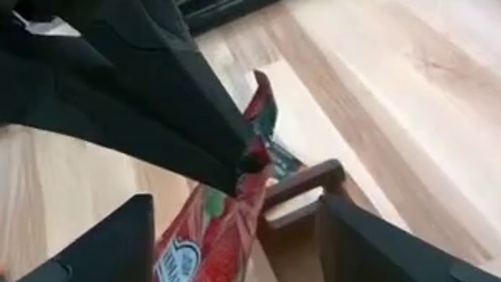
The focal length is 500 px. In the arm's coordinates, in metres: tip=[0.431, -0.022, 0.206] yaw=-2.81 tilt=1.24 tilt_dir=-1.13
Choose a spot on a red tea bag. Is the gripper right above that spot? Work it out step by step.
Red tea bag: at (197, 262)
Going straight down, the gripper lands at: (243, 233)
Error right in the image: about -0.014 m
Error up in the image: about 0.002 m
Image right, in the arm's axes = (cos(yaw), sin(yaw)) = (cos(-2.81), sin(-2.81)) = (-0.946, -0.326)
Image up, in the arm's axes = (-sin(yaw), cos(yaw)) = (0.326, -0.946)
Move = error right * image right + error up * image up = -0.014 * (-0.946, -0.326) + 0.002 * (0.326, -0.946) = (0.014, 0.003) m
Target = tip + move = (0.431, -0.022) + (0.014, 0.003) = (0.445, -0.019) m
Distance to move = sqrt(0.014^2 + 0.003^2) = 0.014 m
Lined up (within 0.02 m)? 0.014 < 0.02, so yes
